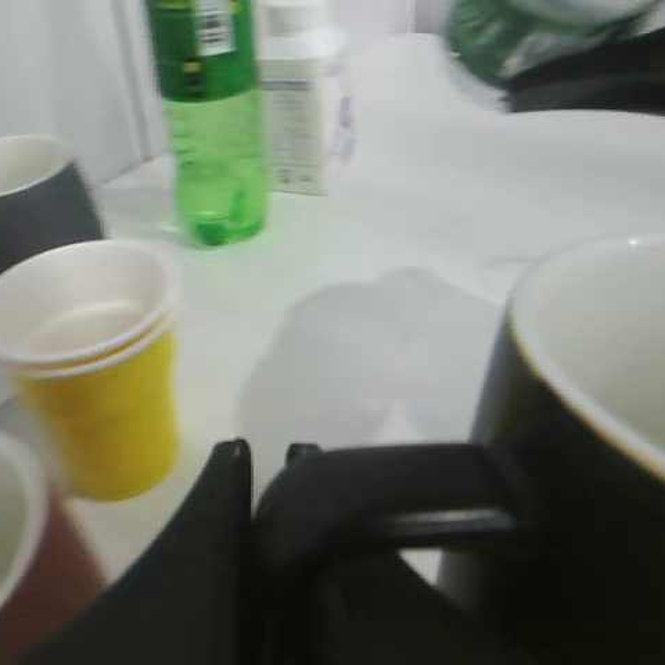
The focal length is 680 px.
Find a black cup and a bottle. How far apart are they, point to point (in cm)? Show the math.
Black cup: at (6, 200), depth ≈ 32.7 cm
Bottle: at (202, 38), depth ≈ 34.8 cm
Gap across the image ≈ 12.6 cm
Depth gap = 34.8 - 32.7 = 2.1 cm
Distance = √(gap across the image² + depth gap²) = √(12.6² + 2.1²) = 12.8 cm
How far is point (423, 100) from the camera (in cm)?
58.9
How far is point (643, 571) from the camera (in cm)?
6.5
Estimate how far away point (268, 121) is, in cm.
45.5
